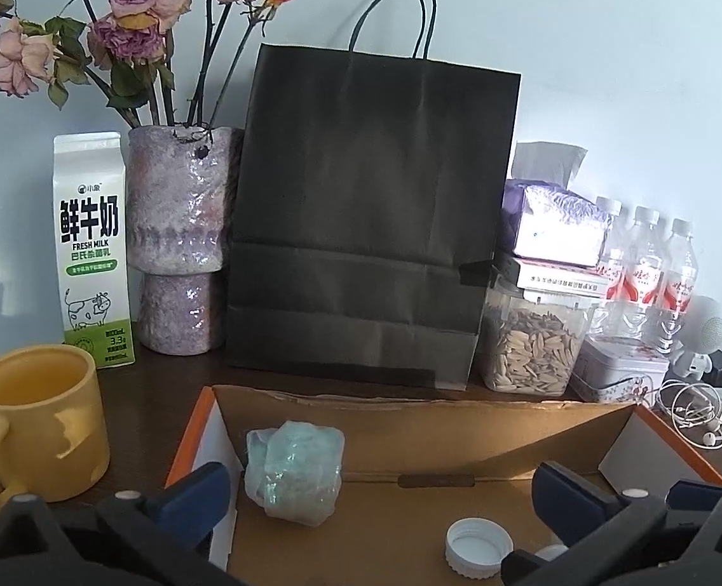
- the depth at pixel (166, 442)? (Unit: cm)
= 33.8
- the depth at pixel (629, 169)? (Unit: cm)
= 53.2
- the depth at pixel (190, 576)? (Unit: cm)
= 6.1
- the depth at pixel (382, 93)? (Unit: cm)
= 42.7
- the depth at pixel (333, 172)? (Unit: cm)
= 44.4
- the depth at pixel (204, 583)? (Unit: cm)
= 5.9
